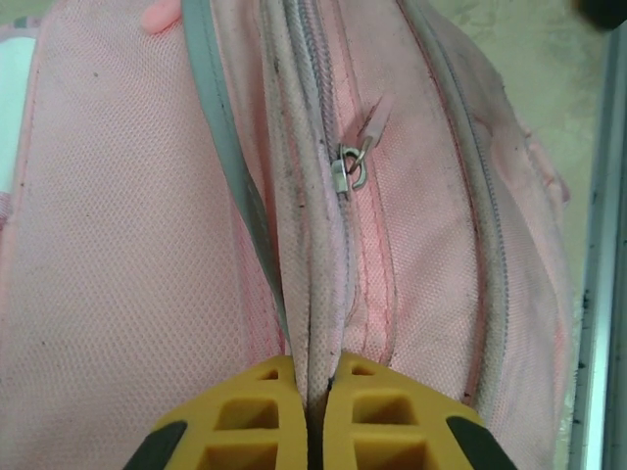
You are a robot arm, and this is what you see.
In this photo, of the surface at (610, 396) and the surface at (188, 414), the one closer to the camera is the surface at (188, 414).
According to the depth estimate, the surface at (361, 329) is 9 cm from the camera.
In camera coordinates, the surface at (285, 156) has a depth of 8 cm.
